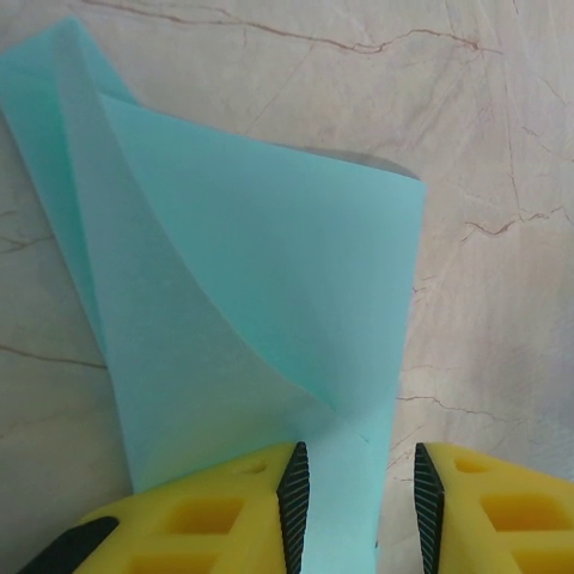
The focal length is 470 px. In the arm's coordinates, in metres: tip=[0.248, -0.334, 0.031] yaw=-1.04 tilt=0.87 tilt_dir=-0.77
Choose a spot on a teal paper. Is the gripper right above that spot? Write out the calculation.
Teal paper: at (242, 268)
Where the gripper would land: (315, 442)
Error right in the image ≈ -0.016 m
Error up in the image ≈ 0.040 m
Image right, in the arm's axes = (cos(yaw), sin(yaw)) = (cos(-1.04), sin(-1.04)) = (0.506, -0.862)
Image up, in the arm's axes = (-sin(yaw), cos(yaw)) = (0.862, 0.506)
Move = error right * image right + error up * image up = -0.016 * (0.506, -0.862) + 0.040 * (0.862, 0.506) = (0.026, 0.034) m
New position = tip + move = (0.248, -0.334) + (0.026, 0.034) = (0.274, -0.300) m
Length of the move = sqrt(0.026^2 + 0.034^2) = 0.043 m
Lined up (within 0.02 m)? 0.043 >= 0.02, so no
